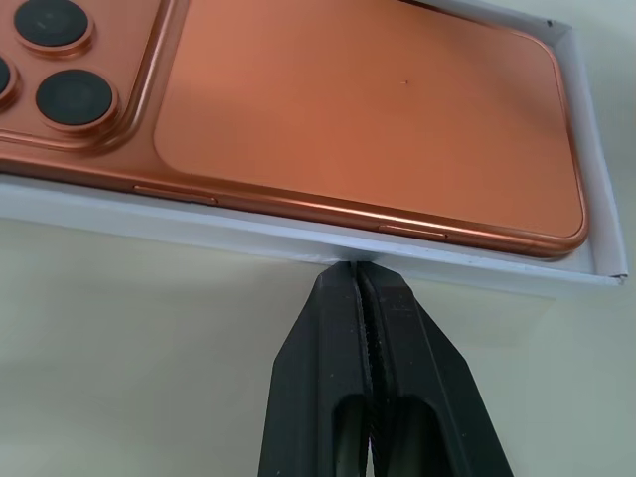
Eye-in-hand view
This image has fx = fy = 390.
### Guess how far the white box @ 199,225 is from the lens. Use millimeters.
approximately 87 mm

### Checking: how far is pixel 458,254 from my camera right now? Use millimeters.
approximately 93 mm

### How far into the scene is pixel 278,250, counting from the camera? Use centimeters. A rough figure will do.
approximately 9 cm

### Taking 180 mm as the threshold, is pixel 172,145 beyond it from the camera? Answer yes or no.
no

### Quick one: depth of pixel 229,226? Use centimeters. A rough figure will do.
approximately 9 cm

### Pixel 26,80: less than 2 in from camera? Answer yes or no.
no

